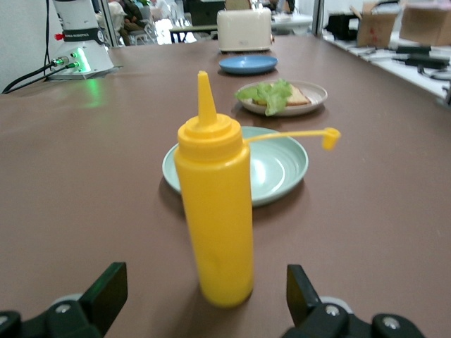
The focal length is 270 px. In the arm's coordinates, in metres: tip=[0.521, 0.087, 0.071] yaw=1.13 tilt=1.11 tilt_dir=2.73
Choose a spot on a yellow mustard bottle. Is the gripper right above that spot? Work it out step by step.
Yellow mustard bottle: pixel (212, 155)
Where the gripper would land: (221, 333)
Gap right in the picture ≈ 0.008 m, after correcting for the viewing angle (in raw pixels, the point is left of the landing spot)
Gap up in the picture ≈ 0.025 m
Picture right, in the arm's axes = (cos(yaw), sin(yaw)) = (cos(1.13), sin(1.13)) = (0.427, 0.904)
Picture up, in the arm's axes = (-sin(yaw), cos(yaw)) = (-0.904, 0.427)
Move = gap right · picture right + gap up · picture up = 0.008 · (0.427, 0.904) + 0.025 · (-0.904, 0.427) = (-0.019, 0.018) m
Target = tip + move = (0.521, 0.087) + (-0.019, 0.018) = (0.502, 0.105) m
Distance to move = √((-0.019)² + 0.018²) = 0.026 m
Lined up (within 0.02 m)? 0.026 ≥ 0.02, so no
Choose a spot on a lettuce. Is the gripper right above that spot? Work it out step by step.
Lettuce: pixel (275, 94)
Where the gripper would land: (221, 333)
Gap right in the picture ≈ 0.110 m
Gap up in the picture ≈ 0.427 m
Picture right, in the arm's axes = (cos(yaw), sin(yaw)) = (cos(1.13), sin(1.13)) = (0.427, 0.904)
Picture up, in the arm's axes = (-sin(yaw), cos(yaw)) = (-0.904, 0.427)
Move = gap right · picture right + gap up · picture up = 0.110 · (0.427, 0.904) + 0.427 · (-0.904, 0.427) = (-0.339, 0.282) m
Target = tip + move = (0.521, 0.087) + (-0.339, 0.282) = (0.182, 0.369) m
Distance to move = √((-0.339)² + 0.282²) = 0.441 m
Lined up (within 0.02 m)? 0.441 ≥ 0.02, so no
